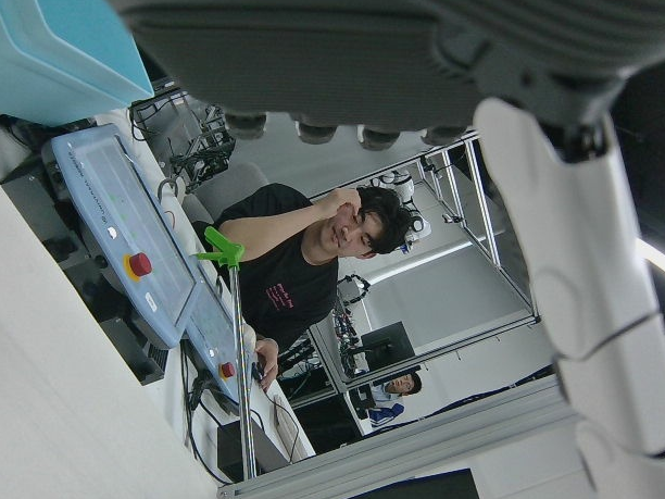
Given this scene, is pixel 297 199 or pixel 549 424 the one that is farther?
pixel 297 199

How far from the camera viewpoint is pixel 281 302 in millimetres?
1608

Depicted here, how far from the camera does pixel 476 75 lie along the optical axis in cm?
7.9

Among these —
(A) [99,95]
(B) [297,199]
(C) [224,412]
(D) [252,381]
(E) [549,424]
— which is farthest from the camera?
(B) [297,199]

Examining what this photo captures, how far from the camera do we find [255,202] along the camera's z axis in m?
1.449

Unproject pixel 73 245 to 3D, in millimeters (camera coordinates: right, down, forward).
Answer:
(-299, -5, 578)

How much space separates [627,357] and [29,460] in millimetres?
434

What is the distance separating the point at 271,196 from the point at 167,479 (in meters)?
0.992

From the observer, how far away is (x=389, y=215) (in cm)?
148.4

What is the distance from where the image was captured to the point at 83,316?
1.680ft

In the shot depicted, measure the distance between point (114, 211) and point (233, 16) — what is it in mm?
610

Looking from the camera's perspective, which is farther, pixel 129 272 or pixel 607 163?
pixel 129 272

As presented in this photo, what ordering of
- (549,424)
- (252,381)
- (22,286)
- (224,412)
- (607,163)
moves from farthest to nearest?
(252,381)
(224,412)
(549,424)
(22,286)
(607,163)

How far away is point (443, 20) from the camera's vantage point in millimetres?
73

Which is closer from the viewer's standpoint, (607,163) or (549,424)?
(607,163)

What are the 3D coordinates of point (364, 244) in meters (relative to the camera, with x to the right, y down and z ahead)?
(0.096, -0.016, 1.508)

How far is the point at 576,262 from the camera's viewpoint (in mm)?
81

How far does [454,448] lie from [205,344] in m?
0.484

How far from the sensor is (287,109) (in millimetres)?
93

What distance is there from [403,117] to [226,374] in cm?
88.7

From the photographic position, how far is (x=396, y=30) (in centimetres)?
7.5

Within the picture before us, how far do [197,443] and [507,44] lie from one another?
0.827 metres

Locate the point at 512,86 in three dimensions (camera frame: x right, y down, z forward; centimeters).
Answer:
(2.7, -2.4, 7.4)
